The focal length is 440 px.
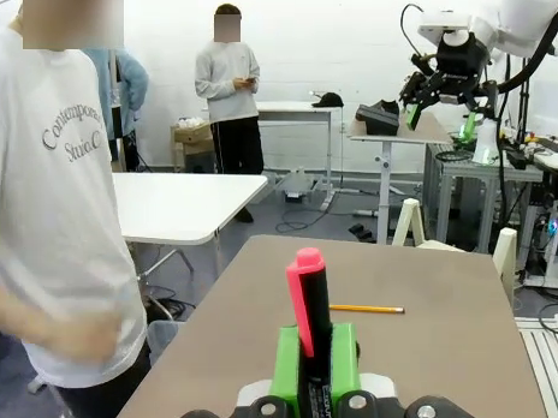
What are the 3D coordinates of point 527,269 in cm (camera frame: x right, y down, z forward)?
(164.4, 38.8, 255.6)

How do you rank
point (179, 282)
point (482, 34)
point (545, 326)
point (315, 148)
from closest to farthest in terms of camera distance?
point (482, 34) < point (545, 326) < point (179, 282) < point (315, 148)

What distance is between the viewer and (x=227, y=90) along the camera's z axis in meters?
3.195

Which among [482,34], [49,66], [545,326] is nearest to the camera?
[49,66]

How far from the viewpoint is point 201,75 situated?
3.216m

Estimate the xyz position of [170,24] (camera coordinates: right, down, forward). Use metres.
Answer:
(-1.199, -2.001, 4.371)

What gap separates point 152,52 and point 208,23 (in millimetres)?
733

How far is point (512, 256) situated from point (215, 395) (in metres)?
1.059

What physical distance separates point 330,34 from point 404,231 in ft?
10.349

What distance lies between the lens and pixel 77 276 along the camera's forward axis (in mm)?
641

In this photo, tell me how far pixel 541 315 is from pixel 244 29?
372.0 centimetres

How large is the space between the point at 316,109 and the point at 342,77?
0.977 m

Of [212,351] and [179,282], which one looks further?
[179,282]

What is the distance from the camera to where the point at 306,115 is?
3.528 m

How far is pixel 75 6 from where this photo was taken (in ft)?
1.695

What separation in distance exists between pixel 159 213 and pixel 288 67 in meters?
3.344

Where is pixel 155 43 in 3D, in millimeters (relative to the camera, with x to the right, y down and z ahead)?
(-1376, -1827, 4480)

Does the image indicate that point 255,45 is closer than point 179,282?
No

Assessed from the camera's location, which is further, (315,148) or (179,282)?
(315,148)

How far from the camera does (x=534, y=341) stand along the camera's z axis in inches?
33.19

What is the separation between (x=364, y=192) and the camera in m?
4.132

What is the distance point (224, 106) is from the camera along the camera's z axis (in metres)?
3.280

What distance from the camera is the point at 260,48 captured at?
4.261m
